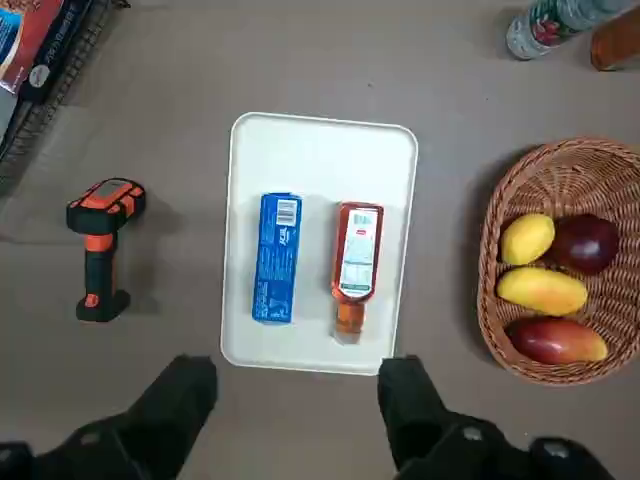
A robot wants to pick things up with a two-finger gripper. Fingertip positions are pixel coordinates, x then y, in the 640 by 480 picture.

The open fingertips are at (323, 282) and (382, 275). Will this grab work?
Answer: Yes

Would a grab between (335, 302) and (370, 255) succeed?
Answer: No

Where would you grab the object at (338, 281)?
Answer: [[324, 271], [380, 277]]

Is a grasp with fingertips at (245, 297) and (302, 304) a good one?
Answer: No

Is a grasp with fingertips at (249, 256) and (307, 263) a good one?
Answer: Yes

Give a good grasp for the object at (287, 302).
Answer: [[252, 254], [305, 259]]

